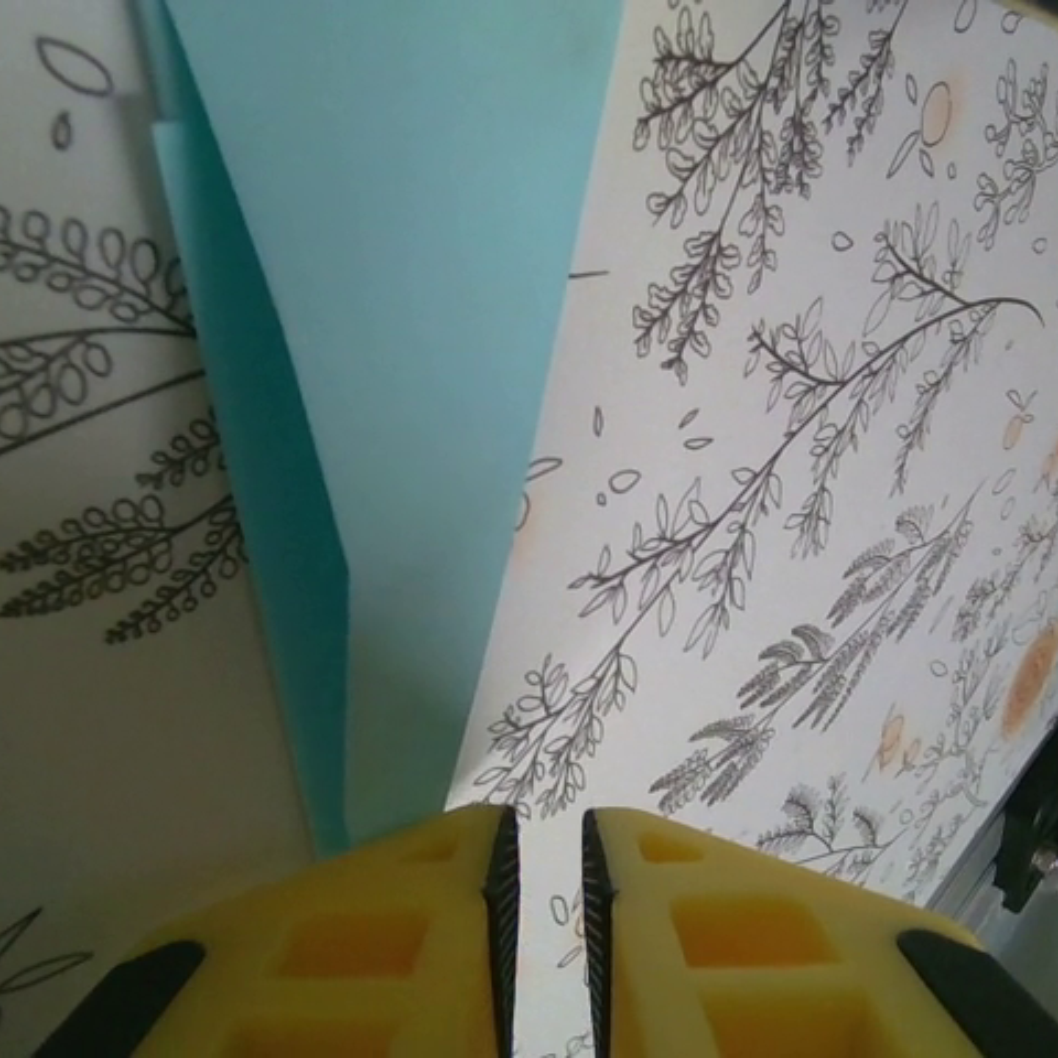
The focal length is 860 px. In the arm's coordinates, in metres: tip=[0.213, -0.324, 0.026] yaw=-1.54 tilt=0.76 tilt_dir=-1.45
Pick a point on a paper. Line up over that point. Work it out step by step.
Paper: at (406, 144)
Going straight down, the gripper lands at: (475, 788)
Error right in the image ≈ -0.006 m
Error up in the image ≈ 0.070 m
Image right, in the arm's axes = (cos(yaw), sin(yaw)) = (cos(-1.54), sin(-1.54)) = (0.031, -1.000)
Image up, in the arm's axes = (-sin(yaw), cos(yaw)) = (1.000, 0.031)
Move = error right · image right + error up · image up = -0.006 · (0.031, -1.000) + 0.070 · (1.000, 0.031) = (0.070, 0.008) m
New position = tip + move = (0.213, -0.324) + (0.070, 0.008) = (0.283, -0.316) m
Distance to move = √(0.070² + 0.008²) = 0.070 m
Lined up to begin with (within 0.02 m)? 0.070 ≥ 0.02, so no
